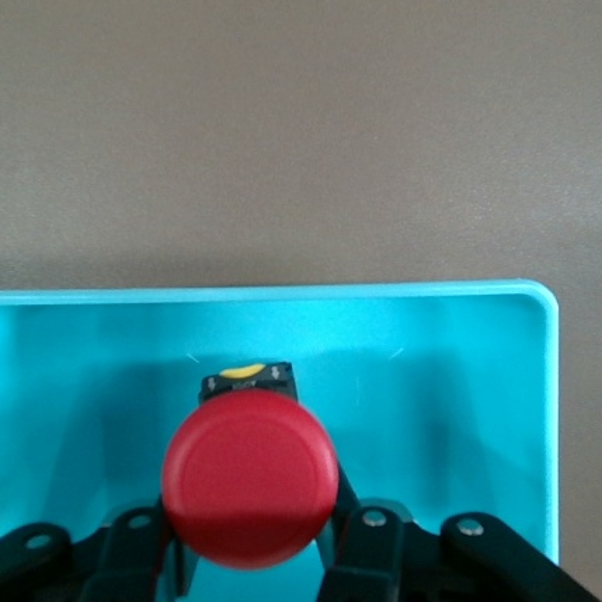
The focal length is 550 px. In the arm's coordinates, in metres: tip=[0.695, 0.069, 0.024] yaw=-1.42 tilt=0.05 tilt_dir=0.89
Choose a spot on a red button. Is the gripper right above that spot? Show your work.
Red button: pixel (249, 489)
Where the gripper would land: (262, 476)
Error right in the picture: about 0.003 m
Error up in the picture: about 0.018 m, after correcting for the viewing angle (in raw pixels, the point is below the landing spot)
Picture right, in the arm's axes = (cos(yaw), sin(yaw)) = (cos(-1.42), sin(-1.42)) = (0.150, -0.989)
Picture up, in the arm's axes = (-sin(yaw), cos(yaw)) = (0.989, 0.150)
Move = error right * picture right + error up * picture up = 0.003 * (0.150, -0.989) + 0.018 * (0.989, 0.150) = (0.018, 0.000) m
Target = tip + move = (0.695, 0.069) + (0.018, 0.000) = (0.713, 0.069) m
Length of the move = sqrt(0.018^2 + 0.000^2) = 0.018 m
Lined up (within 0.02 m)? 0.018 < 0.02, so yes
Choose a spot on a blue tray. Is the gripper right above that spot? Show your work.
Blue tray: pixel (460, 350)
Where the gripper would land: (262, 476)
Error right in the picture: about 0.066 m
Error up in the picture: about 0.033 m
Picture right, in the arm's axes = (cos(yaw), sin(yaw)) = (cos(-1.42), sin(-1.42)) = (0.150, -0.989)
Picture up, in the arm's axes = (-sin(yaw), cos(yaw)) = (0.989, 0.150)
Move = error right * picture right + error up * picture up = 0.066 * (0.150, -0.989) + 0.033 * (0.989, 0.150) = (0.043, -0.060) m
Target = tip + move = (0.695, 0.069) + (0.043, -0.060) = (0.738, 0.009) m
Length of the move = sqrt(0.043^2 + (-0.060)^2) = 0.074 m
Lined up (within 0.02 m)? 0.074 >= 0.02, so no
